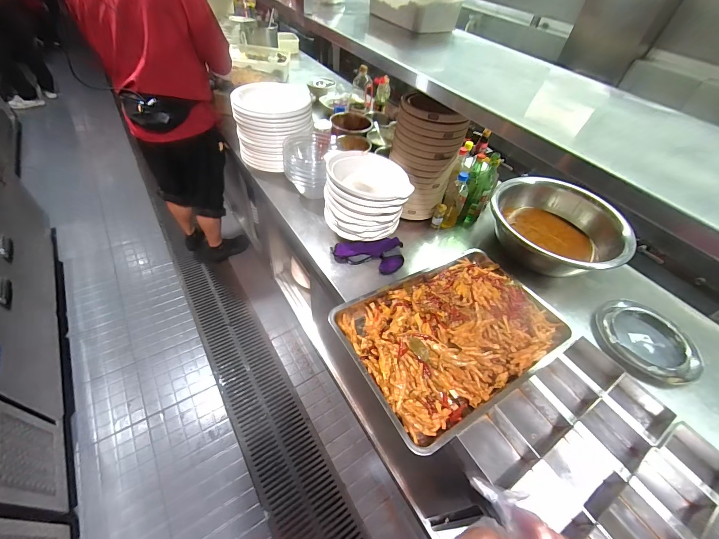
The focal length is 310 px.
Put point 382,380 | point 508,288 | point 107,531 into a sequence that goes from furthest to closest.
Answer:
point 107,531 → point 508,288 → point 382,380

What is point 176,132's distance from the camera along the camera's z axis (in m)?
1.409

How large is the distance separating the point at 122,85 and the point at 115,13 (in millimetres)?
242

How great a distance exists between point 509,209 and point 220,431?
5.109 ft

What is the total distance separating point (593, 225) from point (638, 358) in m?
0.529

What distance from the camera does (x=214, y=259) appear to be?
6.784 ft

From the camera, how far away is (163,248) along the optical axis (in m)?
2.163

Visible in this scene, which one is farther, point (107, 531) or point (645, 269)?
point (645, 269)

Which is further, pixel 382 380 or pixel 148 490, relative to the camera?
pixel 148 490

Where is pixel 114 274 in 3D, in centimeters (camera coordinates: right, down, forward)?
(-148.9, 2.9, 189.5)

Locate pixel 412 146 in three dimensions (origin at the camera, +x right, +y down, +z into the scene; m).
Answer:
(0.176, -0.403, 1.021)

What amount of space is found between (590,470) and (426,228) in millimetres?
850

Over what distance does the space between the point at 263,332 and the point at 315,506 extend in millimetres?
867

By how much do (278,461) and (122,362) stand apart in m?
0.924

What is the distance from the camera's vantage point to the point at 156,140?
4.590 ft

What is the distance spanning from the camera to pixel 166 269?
199.5 cm

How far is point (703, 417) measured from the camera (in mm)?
843

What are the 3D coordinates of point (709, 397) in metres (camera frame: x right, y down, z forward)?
(0.974, 0.358, 0.866)

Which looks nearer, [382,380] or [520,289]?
[382,380]

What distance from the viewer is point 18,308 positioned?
1.242m

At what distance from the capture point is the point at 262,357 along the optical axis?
1.649 meters

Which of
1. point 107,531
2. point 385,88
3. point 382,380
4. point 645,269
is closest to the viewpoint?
point 382,380

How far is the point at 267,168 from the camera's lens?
1334mm
